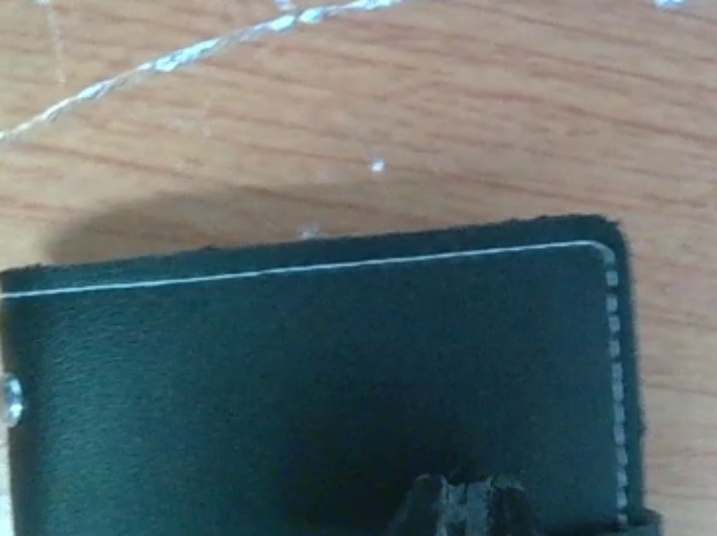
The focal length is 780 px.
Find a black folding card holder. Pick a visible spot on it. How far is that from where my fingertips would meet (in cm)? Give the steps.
Where the fingertips would meet: pixel (474, 509), depth ≈ 9.6 cm
Black folding card holder: pixel (231, 415), depth ≈ 9.6 cm
Ahead = object depth − fingertip depth = 9.6 − 9.6 = 0.0 cm
Right of the fingertips ≈ -3.0 cm
Down from the fingertips ≈ -1.1 cm
Straight-line distance = √(ahead² + right² + down²) = √(0.0² + (-3.0)² + (-1.1)²) = 3.2 cm
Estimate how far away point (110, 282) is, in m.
0.10
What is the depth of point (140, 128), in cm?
10.9
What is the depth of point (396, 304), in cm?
9.8
